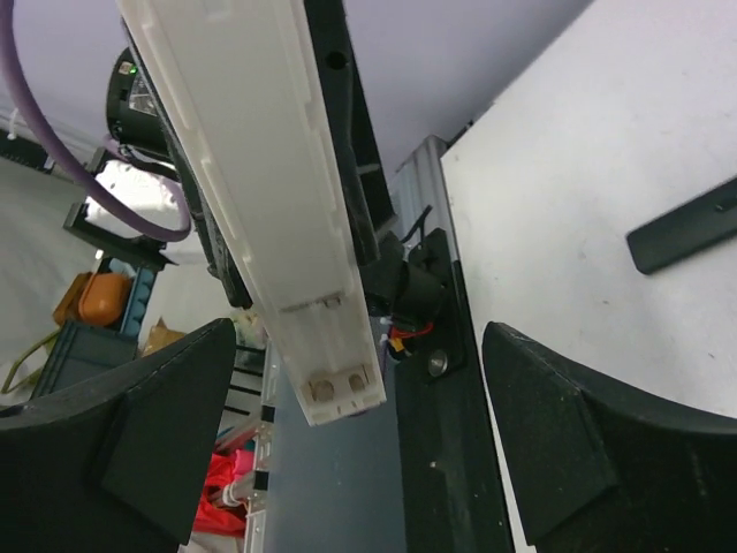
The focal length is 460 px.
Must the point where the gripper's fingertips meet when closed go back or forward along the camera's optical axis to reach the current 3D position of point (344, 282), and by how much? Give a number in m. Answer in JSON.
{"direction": "back", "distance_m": 0.027}

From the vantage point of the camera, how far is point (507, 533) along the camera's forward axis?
37.5 cm

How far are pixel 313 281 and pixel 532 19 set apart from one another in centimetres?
60.0

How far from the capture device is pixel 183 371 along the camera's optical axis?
0.107 metres

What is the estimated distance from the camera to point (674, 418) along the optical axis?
0.070 meters

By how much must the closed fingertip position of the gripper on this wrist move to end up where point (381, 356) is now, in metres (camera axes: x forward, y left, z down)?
(0.470, -0.024, 0.092)

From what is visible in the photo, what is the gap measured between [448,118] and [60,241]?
3.047 m

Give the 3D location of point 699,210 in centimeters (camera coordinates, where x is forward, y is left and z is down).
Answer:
(32.1, -23.9, -4.6)

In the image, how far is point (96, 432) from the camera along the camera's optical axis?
7.2 cm

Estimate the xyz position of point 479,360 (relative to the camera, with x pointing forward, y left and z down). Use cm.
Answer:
(47.4, -11.9, 8.9)

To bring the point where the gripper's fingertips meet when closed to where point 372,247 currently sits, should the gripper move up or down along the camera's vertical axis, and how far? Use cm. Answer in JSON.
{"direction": "up", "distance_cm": 2.6}

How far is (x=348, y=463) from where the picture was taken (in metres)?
0.606

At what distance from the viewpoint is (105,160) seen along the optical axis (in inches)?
17.16

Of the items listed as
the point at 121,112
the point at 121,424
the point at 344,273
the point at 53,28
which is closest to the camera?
the point at 121,424

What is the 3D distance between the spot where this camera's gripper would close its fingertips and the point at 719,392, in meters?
0.271

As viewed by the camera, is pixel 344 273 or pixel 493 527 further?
pixel 493 527

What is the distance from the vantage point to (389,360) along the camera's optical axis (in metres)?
0.604

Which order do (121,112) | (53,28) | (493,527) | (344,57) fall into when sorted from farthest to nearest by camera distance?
(53,28), (493,527), (121,112), (344,57)

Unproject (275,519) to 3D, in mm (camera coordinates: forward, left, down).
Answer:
(727, 146, 394)

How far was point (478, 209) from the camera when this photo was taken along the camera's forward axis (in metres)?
0.560

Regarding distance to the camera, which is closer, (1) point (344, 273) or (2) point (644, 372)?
(1) point (344, 273)

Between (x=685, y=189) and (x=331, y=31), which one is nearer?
(x=331, y=31)

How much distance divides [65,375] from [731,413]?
8.150 feet

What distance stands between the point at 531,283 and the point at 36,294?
2.986m

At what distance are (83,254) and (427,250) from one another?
3015 mm

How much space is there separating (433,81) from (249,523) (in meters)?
0.778

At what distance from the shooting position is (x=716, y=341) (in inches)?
11.63
